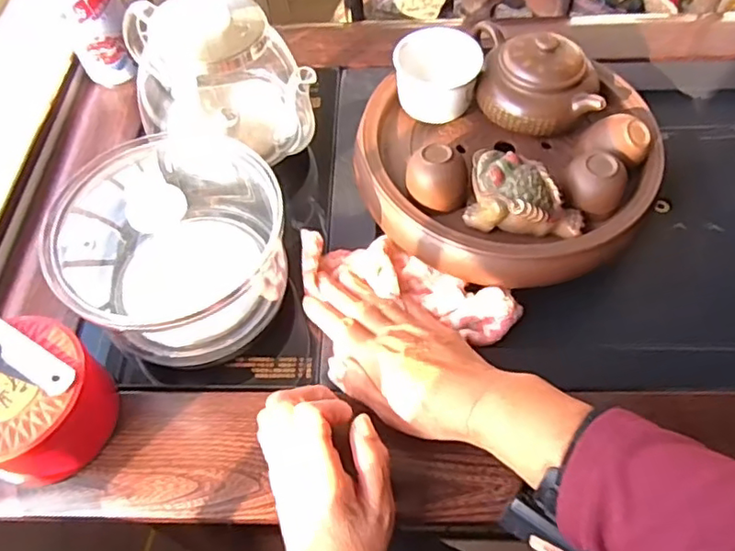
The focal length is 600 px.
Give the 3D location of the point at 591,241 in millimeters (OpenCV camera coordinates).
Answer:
(168, -26, 450)

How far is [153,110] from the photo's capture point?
0.520m

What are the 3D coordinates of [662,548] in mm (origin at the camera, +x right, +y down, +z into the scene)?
(141, 131, 287)

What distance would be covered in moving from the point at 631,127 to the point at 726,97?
22.6 cm

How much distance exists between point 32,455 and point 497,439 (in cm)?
29.2

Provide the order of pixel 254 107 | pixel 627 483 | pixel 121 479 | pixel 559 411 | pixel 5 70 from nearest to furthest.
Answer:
pixel 627 483
pixel 559 411
pixel 121 479
pixel 254 107
pixel 5 70

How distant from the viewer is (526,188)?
434 millimetres

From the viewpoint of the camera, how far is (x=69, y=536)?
636 millimetres

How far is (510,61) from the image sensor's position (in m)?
0.491

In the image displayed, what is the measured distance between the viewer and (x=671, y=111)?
2.044ft

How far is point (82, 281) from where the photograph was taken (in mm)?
496

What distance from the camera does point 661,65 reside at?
62.9 cm

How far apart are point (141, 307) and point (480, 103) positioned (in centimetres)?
32.6

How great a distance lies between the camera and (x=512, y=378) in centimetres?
38.2

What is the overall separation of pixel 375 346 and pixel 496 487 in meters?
0.126

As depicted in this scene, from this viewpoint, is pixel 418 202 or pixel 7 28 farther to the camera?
pixel 7 28

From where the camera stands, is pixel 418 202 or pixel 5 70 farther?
pixel 5 70

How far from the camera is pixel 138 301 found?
47.2 centimetres

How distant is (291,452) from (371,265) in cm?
17.7

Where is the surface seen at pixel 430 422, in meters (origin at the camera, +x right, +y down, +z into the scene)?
(0.041, 0.095, 0.387)

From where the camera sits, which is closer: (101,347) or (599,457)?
(599,457)

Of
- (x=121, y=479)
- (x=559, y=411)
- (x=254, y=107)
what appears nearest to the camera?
(x=559, y=411)

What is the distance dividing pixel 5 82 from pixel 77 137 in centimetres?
11.8
